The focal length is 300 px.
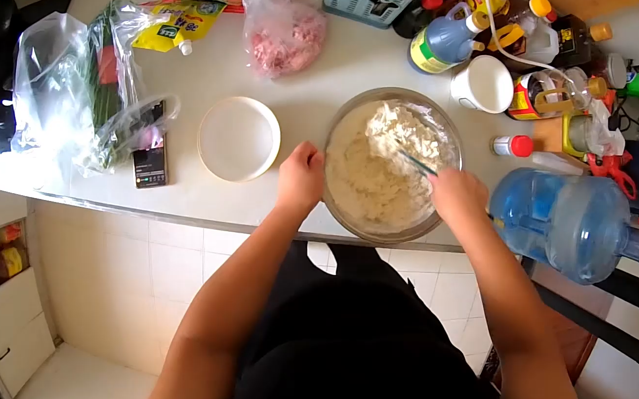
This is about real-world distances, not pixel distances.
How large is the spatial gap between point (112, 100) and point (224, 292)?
1.375 feet

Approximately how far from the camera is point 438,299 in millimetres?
1525

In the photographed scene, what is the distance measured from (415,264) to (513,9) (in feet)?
4.24

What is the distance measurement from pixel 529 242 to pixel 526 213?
0.234ft

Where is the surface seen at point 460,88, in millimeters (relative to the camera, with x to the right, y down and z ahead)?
(283, -231, 532)

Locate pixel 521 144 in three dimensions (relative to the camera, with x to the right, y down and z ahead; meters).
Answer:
(0.385, -0.109, 0.473)

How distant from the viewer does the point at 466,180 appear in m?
0.40

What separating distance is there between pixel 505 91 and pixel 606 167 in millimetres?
343

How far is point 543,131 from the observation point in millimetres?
539

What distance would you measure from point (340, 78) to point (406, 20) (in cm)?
17.0

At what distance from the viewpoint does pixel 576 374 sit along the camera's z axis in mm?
1993

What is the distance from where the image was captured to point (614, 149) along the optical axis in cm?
42.3

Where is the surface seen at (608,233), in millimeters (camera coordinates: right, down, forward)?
(466, 56, 312)

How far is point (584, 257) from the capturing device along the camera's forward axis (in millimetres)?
333

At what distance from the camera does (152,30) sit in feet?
1.24

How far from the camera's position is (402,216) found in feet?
1.72

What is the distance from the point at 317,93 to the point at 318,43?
0.09 m

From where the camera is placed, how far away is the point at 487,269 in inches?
13.27
